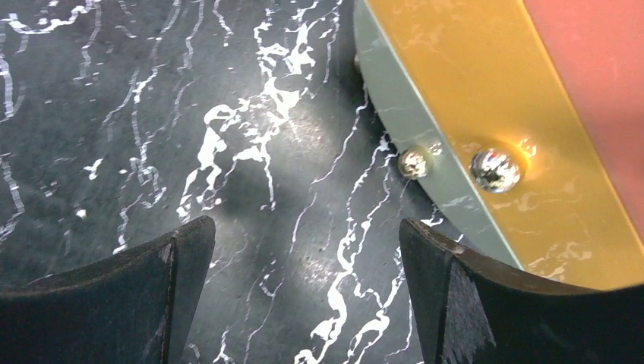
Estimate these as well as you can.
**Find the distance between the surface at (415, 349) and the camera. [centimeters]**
Looks like 30.2 centimeters.

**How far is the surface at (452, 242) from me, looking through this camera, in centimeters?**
Its depth is about 10.9 centimeters.

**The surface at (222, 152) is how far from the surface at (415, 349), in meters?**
Roughly 0.246 meters in a straight line.

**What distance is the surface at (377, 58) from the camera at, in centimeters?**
Approximately 19.9 centimeters.

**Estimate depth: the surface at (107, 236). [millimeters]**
About 246 millimeters from the camera.

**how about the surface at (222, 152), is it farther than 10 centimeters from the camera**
Yes

